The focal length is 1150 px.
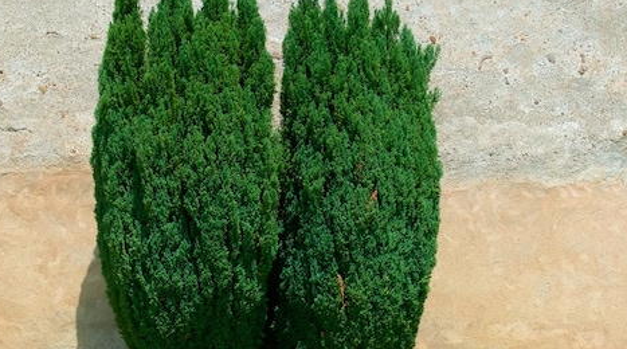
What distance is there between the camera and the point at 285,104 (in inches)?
185

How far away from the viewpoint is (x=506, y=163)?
5137mm

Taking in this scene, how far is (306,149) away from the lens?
15.0ft

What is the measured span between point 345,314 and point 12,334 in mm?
1540

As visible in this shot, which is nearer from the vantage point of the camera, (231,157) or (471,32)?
(231,157)

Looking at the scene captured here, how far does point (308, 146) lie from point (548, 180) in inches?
47.4

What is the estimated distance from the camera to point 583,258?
5087mm

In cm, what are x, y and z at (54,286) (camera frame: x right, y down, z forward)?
(-114, 49, 503)

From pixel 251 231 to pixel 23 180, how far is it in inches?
49.2

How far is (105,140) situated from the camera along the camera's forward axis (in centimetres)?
453

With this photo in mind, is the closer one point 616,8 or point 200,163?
point 200,163

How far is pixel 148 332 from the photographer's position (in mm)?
4487

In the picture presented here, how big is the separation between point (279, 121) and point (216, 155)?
0.57 meters

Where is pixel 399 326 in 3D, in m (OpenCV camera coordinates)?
(0.33, 0.60, 4.51)

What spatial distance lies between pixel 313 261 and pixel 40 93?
1548 mm

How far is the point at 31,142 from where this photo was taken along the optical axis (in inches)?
201

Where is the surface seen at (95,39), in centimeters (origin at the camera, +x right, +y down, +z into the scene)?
(-98, -61, 517)

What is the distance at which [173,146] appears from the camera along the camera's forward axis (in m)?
4.41

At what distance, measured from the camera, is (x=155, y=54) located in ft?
14.9

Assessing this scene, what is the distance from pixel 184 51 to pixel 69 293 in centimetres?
125
